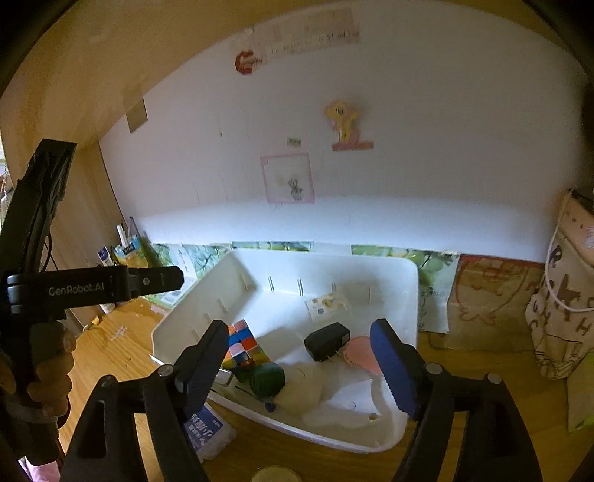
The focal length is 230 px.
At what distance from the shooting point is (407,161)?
0.225 m

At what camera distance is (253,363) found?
0.855 ft

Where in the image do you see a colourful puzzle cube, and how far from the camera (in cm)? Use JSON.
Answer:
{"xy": [243, 345], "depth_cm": 26.2}

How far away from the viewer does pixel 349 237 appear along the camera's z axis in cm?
31.1

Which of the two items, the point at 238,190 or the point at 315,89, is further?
the point at 238,190

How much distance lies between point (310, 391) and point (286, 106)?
34.1 centimetres

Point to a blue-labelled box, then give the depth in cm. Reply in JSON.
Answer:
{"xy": [206, 432], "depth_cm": 18.5}

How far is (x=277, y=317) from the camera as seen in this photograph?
36.7cm

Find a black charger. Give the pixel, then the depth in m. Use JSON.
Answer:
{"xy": [327, 340], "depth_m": 0.284}

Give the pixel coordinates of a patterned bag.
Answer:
[561,297]

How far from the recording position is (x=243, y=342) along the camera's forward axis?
267mm

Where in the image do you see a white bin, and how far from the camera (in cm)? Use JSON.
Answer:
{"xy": [405, 282], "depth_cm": 29.6}

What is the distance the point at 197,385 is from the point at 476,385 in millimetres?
105

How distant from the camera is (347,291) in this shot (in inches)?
13.99

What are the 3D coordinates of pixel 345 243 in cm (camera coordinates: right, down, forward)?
(6.4, -2.6, 31.9)

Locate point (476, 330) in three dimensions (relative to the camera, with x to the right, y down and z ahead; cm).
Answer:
(26.0, 10.2, 25.4)

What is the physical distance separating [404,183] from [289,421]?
0.308 m

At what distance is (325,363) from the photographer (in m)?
0.278

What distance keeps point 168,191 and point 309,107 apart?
32.5 centimetres

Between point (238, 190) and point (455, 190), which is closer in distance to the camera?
point (455, 190)

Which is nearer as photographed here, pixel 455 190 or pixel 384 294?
pixel 455 190

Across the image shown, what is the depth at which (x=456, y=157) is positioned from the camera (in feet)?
0.639
